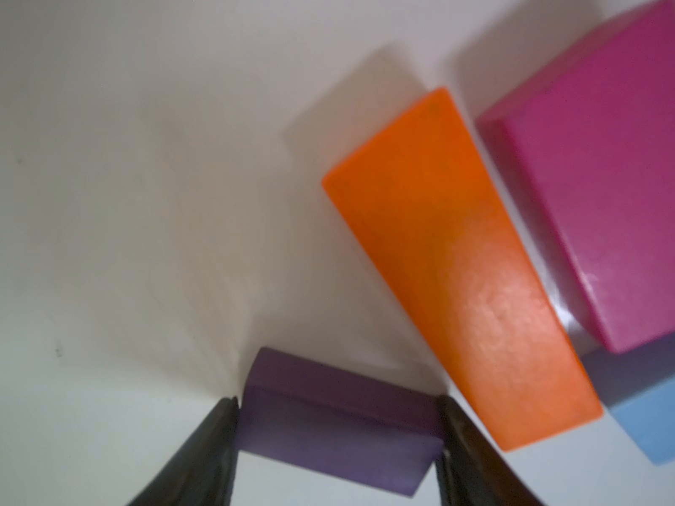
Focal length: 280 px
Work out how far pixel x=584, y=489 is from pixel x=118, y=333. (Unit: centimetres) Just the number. 17.0
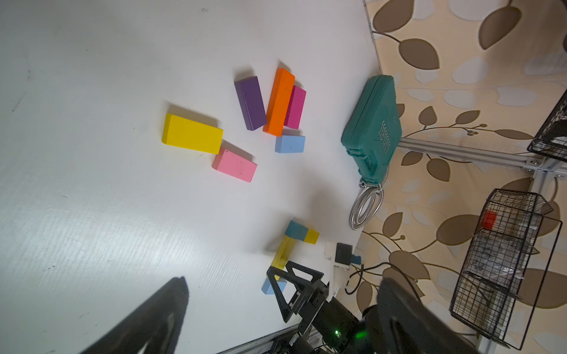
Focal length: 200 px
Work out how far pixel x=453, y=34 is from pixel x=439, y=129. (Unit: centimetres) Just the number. 35.7
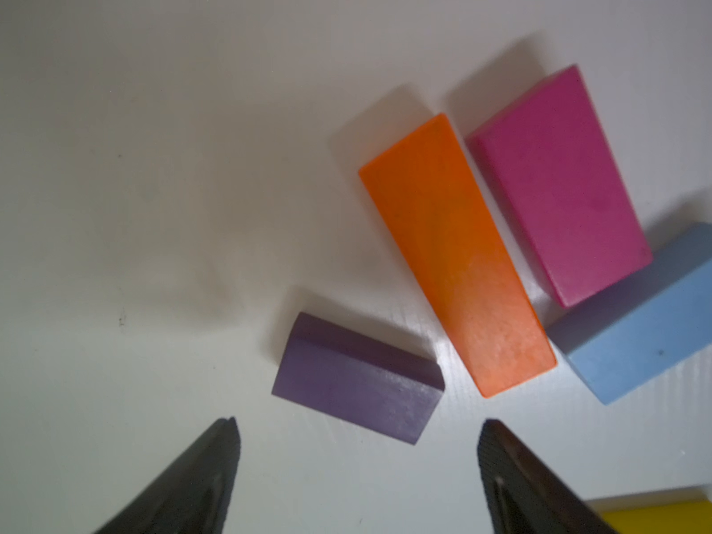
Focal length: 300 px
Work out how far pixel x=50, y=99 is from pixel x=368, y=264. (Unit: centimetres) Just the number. 11.7
